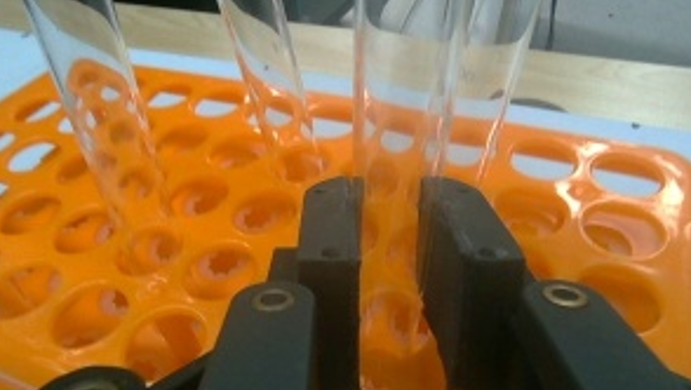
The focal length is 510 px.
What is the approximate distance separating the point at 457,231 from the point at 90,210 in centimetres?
11.4

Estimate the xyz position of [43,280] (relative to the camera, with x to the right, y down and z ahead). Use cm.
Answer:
(-7.8, 2.2, 13.1)

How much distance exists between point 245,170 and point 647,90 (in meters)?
0.250

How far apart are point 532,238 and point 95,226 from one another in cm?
11.9

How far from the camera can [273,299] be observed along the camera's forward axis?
74mm

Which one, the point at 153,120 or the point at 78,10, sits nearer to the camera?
the point at 78,10

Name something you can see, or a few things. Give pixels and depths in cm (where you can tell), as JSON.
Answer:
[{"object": "clear test tube", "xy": [400, 123]}, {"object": "orange rack", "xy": [619, 198], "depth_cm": 13.4}]

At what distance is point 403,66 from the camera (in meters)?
0.067

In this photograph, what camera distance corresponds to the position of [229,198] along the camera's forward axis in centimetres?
14.7

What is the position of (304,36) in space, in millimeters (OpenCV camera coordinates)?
(-29, -113, 374)

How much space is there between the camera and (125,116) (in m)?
0.114

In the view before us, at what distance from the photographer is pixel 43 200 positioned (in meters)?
0.156

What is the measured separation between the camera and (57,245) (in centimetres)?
14.0

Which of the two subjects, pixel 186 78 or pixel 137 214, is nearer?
pixel 137 214

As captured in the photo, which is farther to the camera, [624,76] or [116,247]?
[624,76]

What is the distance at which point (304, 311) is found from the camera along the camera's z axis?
70mm

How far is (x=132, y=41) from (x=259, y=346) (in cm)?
39.5

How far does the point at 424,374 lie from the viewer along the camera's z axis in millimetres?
91
